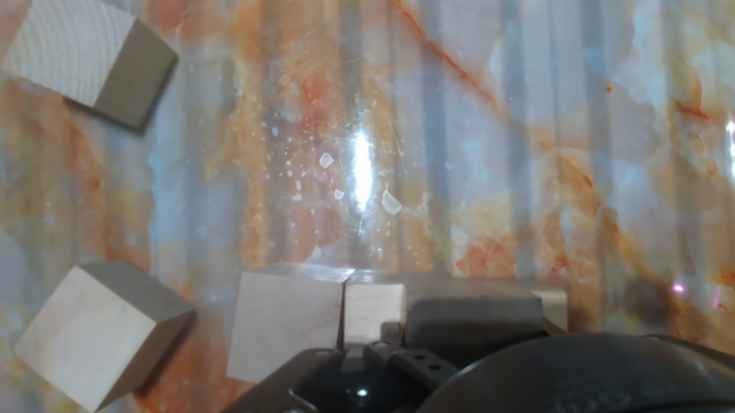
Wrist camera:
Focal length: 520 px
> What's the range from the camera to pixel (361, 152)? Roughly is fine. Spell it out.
Two hundred ninety-one millimetres.
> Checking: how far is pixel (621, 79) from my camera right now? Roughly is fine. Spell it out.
Two hundred ninety-one millimetres.
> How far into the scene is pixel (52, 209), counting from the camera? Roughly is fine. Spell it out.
Two hundred ninety-two millimetres.
